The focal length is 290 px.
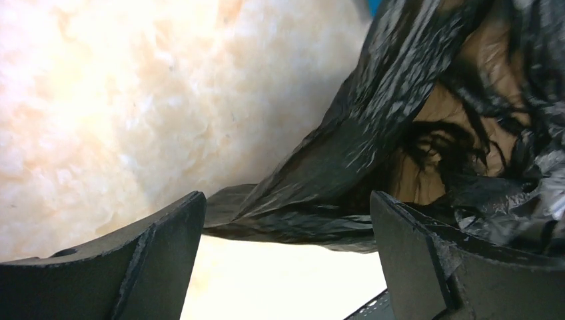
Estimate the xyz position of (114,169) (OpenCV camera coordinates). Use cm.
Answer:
(-20.0, 1.1, 33.0)

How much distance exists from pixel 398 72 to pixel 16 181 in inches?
15.29

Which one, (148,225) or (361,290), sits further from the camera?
(361,290)

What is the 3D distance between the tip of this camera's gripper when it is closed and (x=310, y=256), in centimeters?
26.5

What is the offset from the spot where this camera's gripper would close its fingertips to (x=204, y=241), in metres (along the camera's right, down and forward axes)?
(-0.101, 0.080, 0.202)

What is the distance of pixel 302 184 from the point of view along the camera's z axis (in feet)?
0.77

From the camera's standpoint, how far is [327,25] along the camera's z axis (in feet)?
1.42

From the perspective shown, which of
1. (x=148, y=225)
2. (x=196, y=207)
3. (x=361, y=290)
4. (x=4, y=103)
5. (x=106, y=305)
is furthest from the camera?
(x=361, y=290)

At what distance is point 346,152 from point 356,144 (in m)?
0.01

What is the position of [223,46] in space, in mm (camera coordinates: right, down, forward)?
(-85, -152, 382)

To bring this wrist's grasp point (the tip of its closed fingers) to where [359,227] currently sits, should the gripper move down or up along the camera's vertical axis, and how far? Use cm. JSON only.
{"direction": "down", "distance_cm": 4.0}

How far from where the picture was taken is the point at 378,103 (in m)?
0.21

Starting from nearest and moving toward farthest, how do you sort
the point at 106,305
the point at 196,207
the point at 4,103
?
the point at 106,305 < the point at 196,207 < the point at 4,103

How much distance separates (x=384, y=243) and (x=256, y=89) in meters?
0.30

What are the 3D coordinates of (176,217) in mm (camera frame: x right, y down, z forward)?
(-43, 22, 112)

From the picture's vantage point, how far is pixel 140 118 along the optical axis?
1.127 feet

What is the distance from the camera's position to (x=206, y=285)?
34.6 cm

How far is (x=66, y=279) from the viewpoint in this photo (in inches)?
2.27

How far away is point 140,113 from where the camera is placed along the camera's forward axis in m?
0.34

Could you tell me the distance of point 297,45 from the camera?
16.29 inches

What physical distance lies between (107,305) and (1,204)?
1.112 feet

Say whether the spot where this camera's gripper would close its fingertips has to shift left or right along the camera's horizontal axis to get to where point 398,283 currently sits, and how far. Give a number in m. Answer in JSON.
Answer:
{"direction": "right", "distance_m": 0.043}

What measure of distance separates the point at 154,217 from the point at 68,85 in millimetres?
315

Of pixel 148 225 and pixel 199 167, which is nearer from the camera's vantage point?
pixel 148 225

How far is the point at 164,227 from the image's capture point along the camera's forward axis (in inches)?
3.98

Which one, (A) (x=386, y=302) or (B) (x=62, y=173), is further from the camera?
(A) (x=386, y=302)

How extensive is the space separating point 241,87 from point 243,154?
9.0 centimetres
